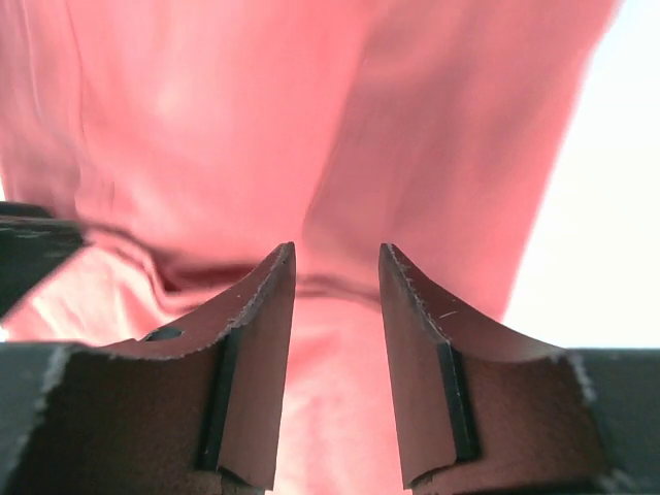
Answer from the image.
### which one closer to camera, pixel column 608, row 206 or the salmon t-shirt near column 206, row 113?
Pixel column 608, row 206.

### Can you estimate how far pixel column 521, row 86 is from the salmon t-shirt near column 206, row 113?
145 millimetres.

### Guess how far pixel column 521, row 86 is from the lens.
168 millimetres.

### Any idea how far pixel column 349, row 173 is from pixel column 444, row 150?
44 millimetres.

### What depth does the camera see pixel column 641, row 137 at?
167 millimetres.

### What distance separates pixel column 237, row 169 from the camera?
201 millimetres.

